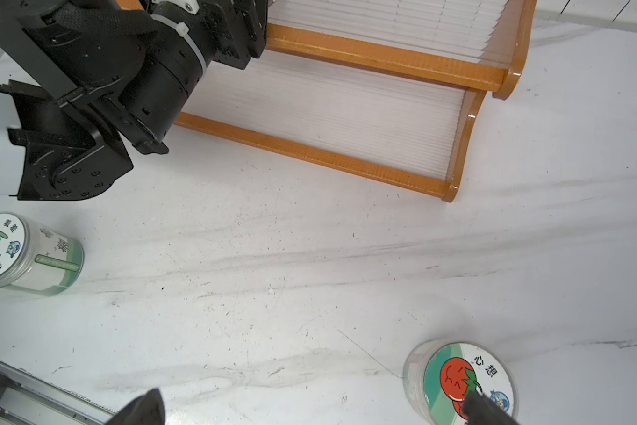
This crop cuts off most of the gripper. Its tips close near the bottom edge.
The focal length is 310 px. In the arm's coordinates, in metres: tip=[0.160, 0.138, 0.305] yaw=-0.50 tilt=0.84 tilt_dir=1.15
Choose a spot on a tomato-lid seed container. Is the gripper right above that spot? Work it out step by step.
Tomato-lid seed container: pixel (447, 369)
Going straight down, the gripper lands at: (334, 379)
Offset right in the image: about 0.104 m
Offset up in the image: about 0.012 m
Image right, in the arm's axes = (cos(yaw), sin(yaw)) = (cos(-0.50), sin(-0.50)) = (0.878, -0.479)
Image up, in the arm's axes = (-sin(yaw), cos(yaw)) = (0.479, 0.878)
Move = offset right * image right + offset up * image up = 0.104 * (0.878, -0.479) + 0.012 * (0.479, 0.878) = (0.097, -0.039) m
Goal = tip + move = (0.160, 0.138) + (0.097, -0.039) = (0.257, 0.099) m
Length of the move = sqrt(0.097^2 + (-0.039)^2) = 0.105 m
Lined up (within 0.02 m)? 0.105 >= 0.02, so no
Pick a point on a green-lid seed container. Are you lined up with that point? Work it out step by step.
Green-lid seed container: pixel (20, 255)
Going straight down, the gripper lands at: (334, 379)
Offset right in the image: about -0.355 m
Offset up in the image: about 0.120 m
Image right, in the arm's axes = (cos(yaw), sin(yaw)) = (cos(-0.50), sin(-0.50)) = (0.878, -0.479)
Image up, in the arm's axes = (-sin(yaw), cos(yaw)) = (0.479, 0.878)
Move = offset right * image right + offset up * image up = -0.355 * (0.878, -0.479) + 0.120 * (0.479, 0.878) = (-0.254, 0.275) m
Goal = tip + move = (0.160, 0.138) + (-0.254, 0.275) = (-0.094, 0.413) m
Length of the move = sqrt((-0.254)^2 + 0.275^2) = 0.374 m
Lined up (within 0.02 m)? 0.374 >= 0.02, so no
